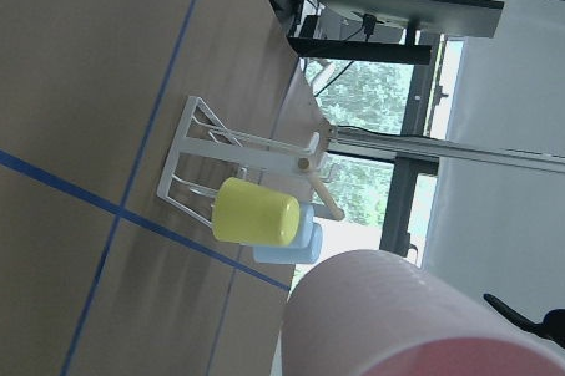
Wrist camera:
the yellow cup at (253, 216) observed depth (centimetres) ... 63
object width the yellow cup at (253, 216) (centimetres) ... 7
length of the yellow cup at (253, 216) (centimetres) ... 10
